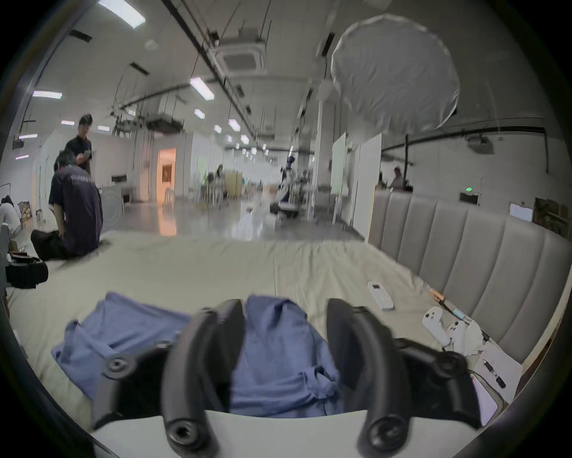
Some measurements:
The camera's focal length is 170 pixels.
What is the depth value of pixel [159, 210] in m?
Roughly 4.26 m
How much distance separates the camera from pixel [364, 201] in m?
Roughly 2.87 m
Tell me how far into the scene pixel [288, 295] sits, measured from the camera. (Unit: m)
Roughly 0.49 m
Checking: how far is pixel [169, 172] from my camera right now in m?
Roughly 5.87 m
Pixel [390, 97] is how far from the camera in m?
Roughly 0.72 m
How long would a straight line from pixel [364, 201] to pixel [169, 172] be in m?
Roughly 7.34 m
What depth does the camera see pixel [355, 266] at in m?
Roughly 0.71 m
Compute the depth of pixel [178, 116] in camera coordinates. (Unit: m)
Roughly 5.18 m
